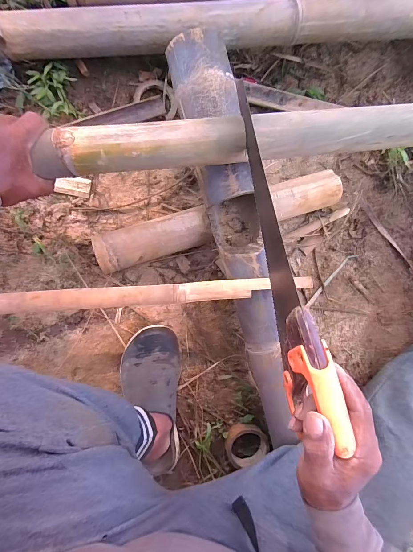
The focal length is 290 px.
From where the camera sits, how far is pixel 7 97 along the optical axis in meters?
0.537

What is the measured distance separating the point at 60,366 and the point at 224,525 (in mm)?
374

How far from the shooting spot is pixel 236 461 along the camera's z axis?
0.576 metres

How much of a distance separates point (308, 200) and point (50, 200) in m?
0.485

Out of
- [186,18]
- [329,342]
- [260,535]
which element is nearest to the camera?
[260,535]

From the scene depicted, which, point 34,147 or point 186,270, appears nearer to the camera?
point 34,147

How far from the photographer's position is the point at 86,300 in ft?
1.353

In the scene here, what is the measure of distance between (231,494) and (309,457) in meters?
0.224

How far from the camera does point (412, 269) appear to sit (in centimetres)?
67.4

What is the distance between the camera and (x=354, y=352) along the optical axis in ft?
2.104

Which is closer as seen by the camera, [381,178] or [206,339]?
[206,339]

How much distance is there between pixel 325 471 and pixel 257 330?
0.774ft

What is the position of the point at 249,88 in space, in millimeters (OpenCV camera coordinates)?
(90, -387, 608)

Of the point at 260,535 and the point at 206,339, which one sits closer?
the point at 260,535

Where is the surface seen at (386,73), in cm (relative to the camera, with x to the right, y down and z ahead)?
(41.5, -46.5, 67.5)

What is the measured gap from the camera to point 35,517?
0.216m

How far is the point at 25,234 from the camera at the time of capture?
1.737 feet

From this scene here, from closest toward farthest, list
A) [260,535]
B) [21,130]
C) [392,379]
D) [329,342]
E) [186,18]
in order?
[21,130] < [260,535] < [186,18] < [392,379] < [329,342]

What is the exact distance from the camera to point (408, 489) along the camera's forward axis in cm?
43.4

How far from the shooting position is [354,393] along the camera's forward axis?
0.283 meters

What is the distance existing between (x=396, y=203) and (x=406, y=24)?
1.088 ft

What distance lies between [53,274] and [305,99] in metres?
0.624

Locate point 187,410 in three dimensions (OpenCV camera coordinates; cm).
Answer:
(-3.8, 26.5, 57.7)
